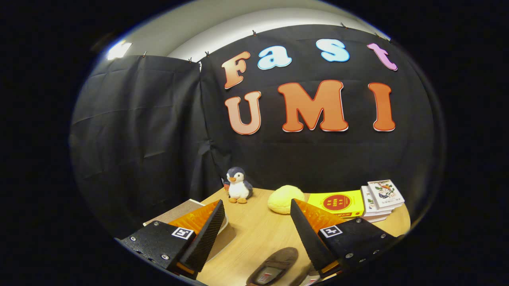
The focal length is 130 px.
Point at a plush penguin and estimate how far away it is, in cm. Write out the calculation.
Position in the image: (241, 188)
Opposite edges: (229, 185), (250, 184)
Apparent size = √((250 − 229)² + (185 − 184)²) = 21 px
Physical size ≈ 11.9 cm
Depth = focal length × physical size ÷ apparent size = 130 × 11.9 ÷ 21 = 73.7 cm
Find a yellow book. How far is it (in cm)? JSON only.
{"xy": [342, 203], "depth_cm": 43.3}
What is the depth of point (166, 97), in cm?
79.2
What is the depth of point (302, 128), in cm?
72.3
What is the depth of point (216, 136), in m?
1.10
